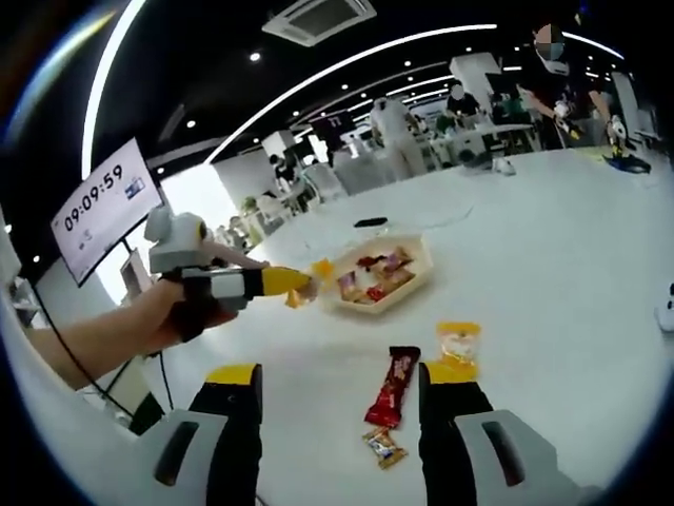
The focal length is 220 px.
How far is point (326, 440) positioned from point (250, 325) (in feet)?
0.92

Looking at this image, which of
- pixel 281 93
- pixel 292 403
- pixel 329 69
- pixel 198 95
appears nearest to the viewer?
pixel 292 403

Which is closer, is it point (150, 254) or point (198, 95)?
point (150, 254)

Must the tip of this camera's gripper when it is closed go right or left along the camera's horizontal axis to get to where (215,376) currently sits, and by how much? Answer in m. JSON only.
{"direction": "left", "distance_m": 0.070}

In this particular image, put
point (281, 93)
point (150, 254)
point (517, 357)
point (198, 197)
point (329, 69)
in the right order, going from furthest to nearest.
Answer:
point (198, 197)
point (281, 93)
point (329, 69)
point (150, 254)
point (517, 357)

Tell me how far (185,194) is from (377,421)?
17.401 ft

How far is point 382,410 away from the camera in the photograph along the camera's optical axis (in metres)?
0.14

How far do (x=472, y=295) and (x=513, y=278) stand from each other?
0.05 m

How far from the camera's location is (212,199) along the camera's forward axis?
4.15 m

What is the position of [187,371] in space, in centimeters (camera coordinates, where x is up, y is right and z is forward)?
(-25.7, -35.5, 38.1)

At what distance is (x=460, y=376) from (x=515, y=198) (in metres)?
0.33

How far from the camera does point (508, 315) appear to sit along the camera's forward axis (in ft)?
0.47

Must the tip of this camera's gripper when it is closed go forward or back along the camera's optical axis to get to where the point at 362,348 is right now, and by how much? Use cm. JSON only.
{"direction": "forward", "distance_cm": 8.0}

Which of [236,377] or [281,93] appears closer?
[236,377]

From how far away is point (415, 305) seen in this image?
0.707 ft

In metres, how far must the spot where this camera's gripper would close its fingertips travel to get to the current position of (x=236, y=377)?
0.07

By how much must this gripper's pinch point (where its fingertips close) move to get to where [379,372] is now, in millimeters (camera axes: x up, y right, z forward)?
(-42, 23, 48)

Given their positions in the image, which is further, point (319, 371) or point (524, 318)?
point (319, 371)

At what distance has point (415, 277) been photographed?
23.7cm

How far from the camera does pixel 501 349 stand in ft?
0.41

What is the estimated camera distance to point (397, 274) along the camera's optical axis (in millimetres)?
262

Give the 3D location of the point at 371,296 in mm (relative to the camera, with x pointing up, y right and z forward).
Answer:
(-42, 35, 257)

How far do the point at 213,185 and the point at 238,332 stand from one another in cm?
495.4

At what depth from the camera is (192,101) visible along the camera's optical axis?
2322 mm

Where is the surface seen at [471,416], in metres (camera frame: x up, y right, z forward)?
(-0.054, 0.045, 0.053)

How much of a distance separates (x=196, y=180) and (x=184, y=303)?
521.3cm

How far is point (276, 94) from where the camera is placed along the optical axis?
3.57 meters
